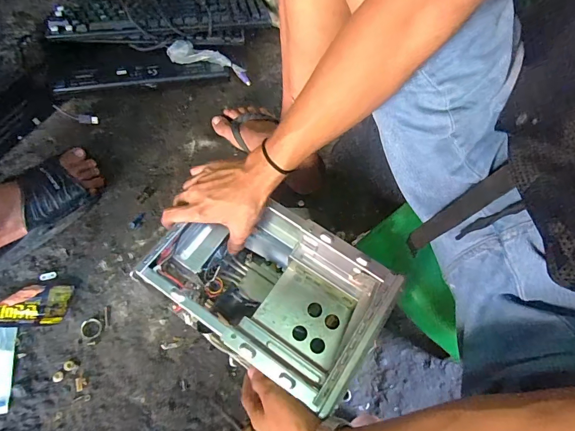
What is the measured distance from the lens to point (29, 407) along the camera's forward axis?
1.849ft

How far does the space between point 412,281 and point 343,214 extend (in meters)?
0.215

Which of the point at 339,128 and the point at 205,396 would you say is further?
the point at 205,396

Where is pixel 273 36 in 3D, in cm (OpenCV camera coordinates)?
(-3.3, -42.0, 87.7)

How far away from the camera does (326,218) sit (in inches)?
27.33

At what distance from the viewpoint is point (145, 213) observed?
67.7 cm

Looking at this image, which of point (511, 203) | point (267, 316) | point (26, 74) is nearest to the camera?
point (511, 203)

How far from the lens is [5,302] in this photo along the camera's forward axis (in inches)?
23.37

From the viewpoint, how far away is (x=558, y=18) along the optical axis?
0.246 meters

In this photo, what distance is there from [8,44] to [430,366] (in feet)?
3.439

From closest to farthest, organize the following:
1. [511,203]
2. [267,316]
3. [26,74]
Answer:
[511,203], [267,316], [26,74]

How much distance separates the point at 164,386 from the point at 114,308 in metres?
0.150

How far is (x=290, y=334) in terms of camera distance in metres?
0.533

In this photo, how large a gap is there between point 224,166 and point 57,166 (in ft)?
1.198

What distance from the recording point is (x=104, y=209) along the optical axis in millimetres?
677

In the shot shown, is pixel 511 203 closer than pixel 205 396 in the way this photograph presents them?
Yes

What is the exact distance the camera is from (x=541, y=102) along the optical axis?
273 mm

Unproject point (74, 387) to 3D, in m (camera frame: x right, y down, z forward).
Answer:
(-0.324, 0.261, 0.576)

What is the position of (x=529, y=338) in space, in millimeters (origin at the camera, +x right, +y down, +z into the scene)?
(221, 112, 340)

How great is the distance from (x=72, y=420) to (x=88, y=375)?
62 millimetres

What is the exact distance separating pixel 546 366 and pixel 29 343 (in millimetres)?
688

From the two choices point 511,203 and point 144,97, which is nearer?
point 511,203

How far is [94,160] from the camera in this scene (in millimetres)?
686
